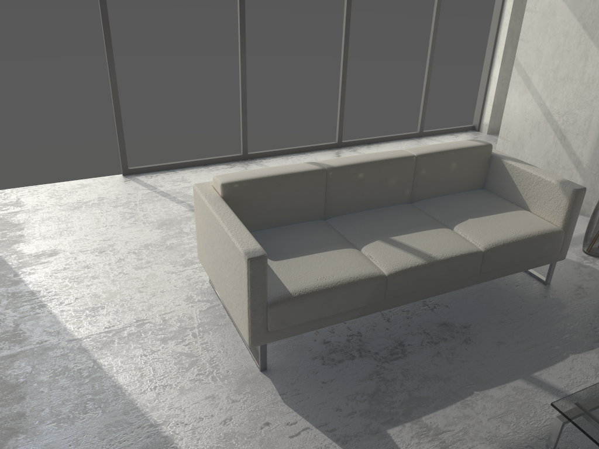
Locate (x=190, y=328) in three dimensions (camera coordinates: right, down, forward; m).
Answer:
(-0.53, 0.50, 2.52)

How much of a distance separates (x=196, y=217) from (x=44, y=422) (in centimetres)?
112

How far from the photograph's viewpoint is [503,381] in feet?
7.40

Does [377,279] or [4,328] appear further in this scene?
[4,328]

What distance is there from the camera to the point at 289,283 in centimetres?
221

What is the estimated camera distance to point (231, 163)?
179 inches

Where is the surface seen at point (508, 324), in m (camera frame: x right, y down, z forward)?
(1.05, 0.50, 2.62)

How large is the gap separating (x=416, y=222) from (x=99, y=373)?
1705 millimetres

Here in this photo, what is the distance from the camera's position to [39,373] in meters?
2.22

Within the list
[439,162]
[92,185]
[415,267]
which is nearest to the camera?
[415,267]

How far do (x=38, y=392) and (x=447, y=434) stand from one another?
1643 millimetres

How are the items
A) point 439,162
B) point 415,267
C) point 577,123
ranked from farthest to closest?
point 577,123
point 439,162
point 415,267

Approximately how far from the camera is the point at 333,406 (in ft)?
6.90

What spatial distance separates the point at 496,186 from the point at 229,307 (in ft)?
5.98

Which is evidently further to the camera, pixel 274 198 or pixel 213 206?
pixel 274 198

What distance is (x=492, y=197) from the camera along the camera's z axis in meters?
3.08

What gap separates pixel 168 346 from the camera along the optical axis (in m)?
2.39

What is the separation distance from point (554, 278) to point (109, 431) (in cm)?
248

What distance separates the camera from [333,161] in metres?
2.76

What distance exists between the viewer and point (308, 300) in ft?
7.11

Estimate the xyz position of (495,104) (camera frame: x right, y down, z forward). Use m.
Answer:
(2.04, -1.25, 5.40)

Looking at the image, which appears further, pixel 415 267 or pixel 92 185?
pixel 92 185

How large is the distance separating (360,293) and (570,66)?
2.61 m
